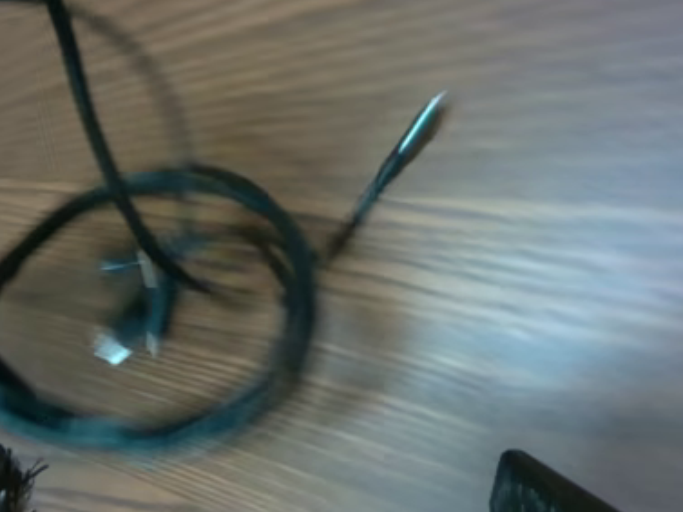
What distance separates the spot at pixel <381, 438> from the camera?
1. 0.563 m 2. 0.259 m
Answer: 2. 0.259 m
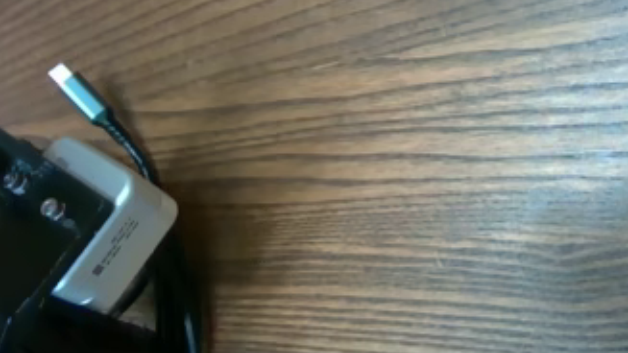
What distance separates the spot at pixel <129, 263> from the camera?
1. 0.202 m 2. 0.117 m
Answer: 1. 0.202 m
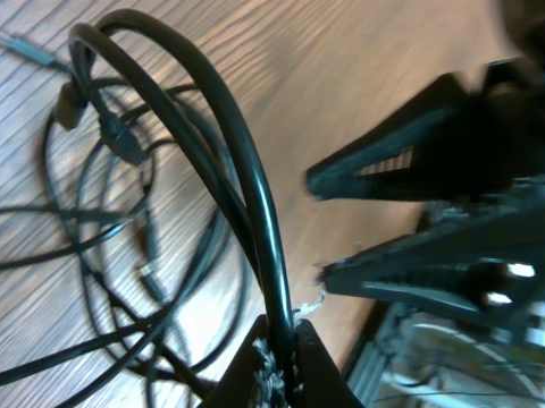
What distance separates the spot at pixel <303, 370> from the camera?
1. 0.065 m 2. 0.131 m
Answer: 1. 0.065 m
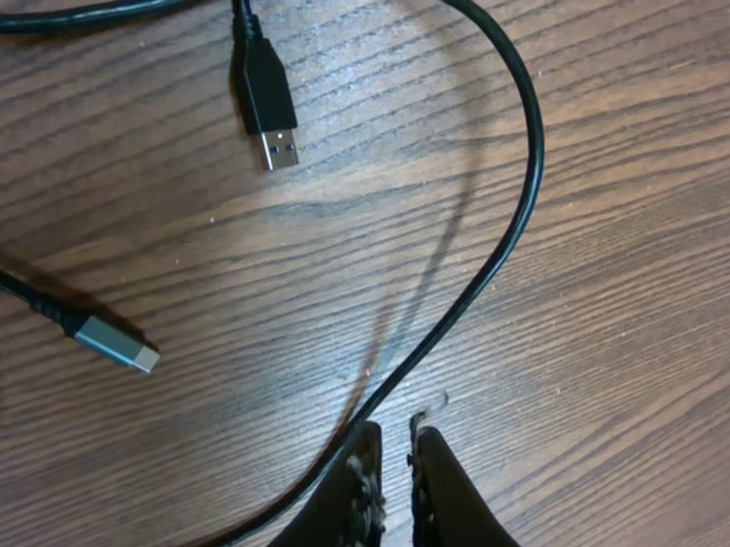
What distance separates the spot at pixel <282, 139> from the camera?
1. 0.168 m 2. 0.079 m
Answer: 1. 0.168 m
